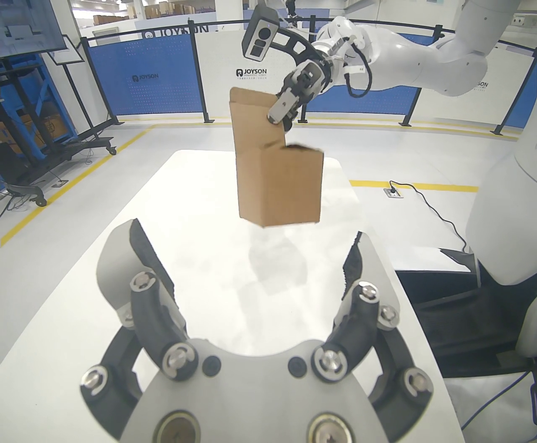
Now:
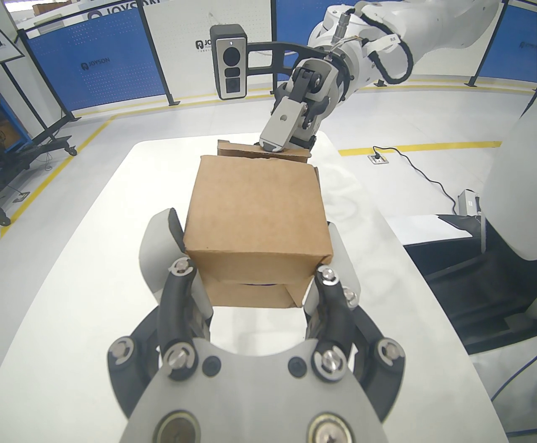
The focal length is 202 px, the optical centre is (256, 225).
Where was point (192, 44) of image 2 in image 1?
[233, 72]
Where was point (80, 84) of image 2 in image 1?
[128, 93]
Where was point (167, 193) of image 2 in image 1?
[197, 192]
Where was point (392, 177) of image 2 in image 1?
[405, 211]
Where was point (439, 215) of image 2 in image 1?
[441, 249]
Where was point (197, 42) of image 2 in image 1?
[237, 70]
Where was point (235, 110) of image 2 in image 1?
hidden
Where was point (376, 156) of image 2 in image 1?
[392, 190]
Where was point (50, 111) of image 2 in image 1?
[98, 113]
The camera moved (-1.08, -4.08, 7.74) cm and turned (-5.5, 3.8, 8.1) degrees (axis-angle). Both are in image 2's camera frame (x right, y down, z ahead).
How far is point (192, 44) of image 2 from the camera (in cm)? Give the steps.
Same point in image 1: (233, 72)
Lens distortion: too large to triangulate
Depth by eye ~ 227.4 cm
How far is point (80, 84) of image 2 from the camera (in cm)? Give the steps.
Same point in image 1: (128, 93)
Lens distortion: too large to triangulate
Depth by eye ~ 244.7 cm
